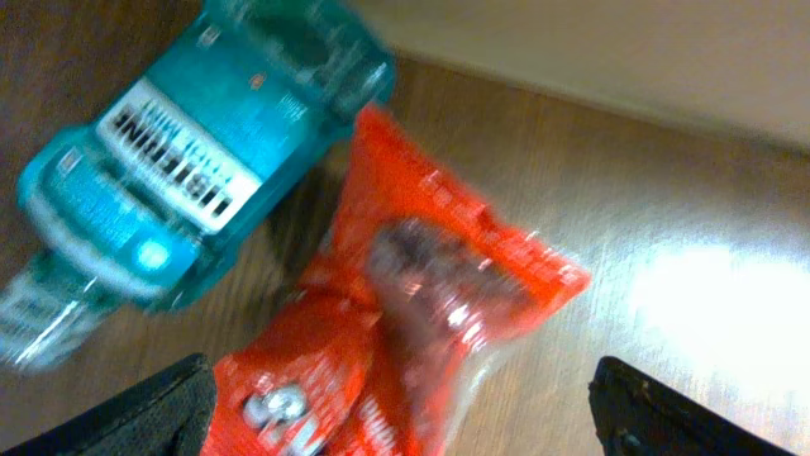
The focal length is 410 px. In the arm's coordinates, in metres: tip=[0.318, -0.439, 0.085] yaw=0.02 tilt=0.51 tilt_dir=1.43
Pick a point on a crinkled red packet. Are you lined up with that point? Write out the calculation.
Crinkled red packet: pixel (432, 284)
Where the gripper would land: (387, 330)
Gap right in the picture ≈ 0.013 m
Gap up in the picture ≈ 0.019 m
Picture right, in the arm's axes = (cos(yaw), sin(yaw)) = (cos(0.02), sin(0.02)) = (1.000, 0.020)
Picture up, in the arm's axes = (-sin(yaw), cos(yaw)) = (-0.020, 1.000)
Move = gap right × picture right + gap up × picture up = 0.013 × (1.000, 0.020) + 0.019 × (-0.020, 1.000) = (0.013, 0.019) m
Target = tip + move = (0.318, -0.439) + (0.013, 0.019) = (0.331, -0.420) m
Distance to move = √(0.013² + 0.019²) = 0.023 m
Lined up (within 0.02 m)? 0.023 ≥ 0.02, so no
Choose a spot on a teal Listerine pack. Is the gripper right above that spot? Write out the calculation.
Teal Listerine pack: pixel (153, 184)
Where the gripper would land: (387, 330)
Gap right in the picture ≈ -0.083 m
Gap up in the picture ≈ 0.053 m
Picture right, in the arm's axes = (cos(yaw), sin(yaw)) = (cos(0.02), sin(0.02)) = (1.000, 0.020)
Picture up, in the arm's axes = (-sin(yaw), cos(yaw)) = (-0.020, 1.000)
Move = gap right × picture right + gap up × picture up = -0.083 × (1.000, 0.020) + 0.053 × (-0.020, 1.000) = (-0.084, 0.051) m
Target = tip + move = (0.318, -0.439) + (-0.084, 0.051) = (0.234, -0.388) m
Distance to move = √((-0.084)² + 0.051²) = 0.098 m
Lined up (within 0.02 m)? 0.098 ≥ 0.02, so no
